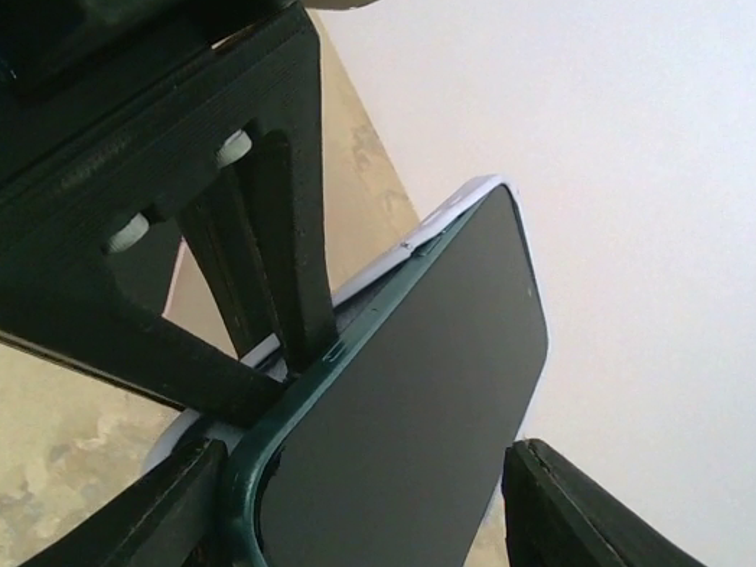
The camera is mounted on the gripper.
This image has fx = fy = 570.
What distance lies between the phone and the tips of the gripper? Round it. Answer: About 1 cm.
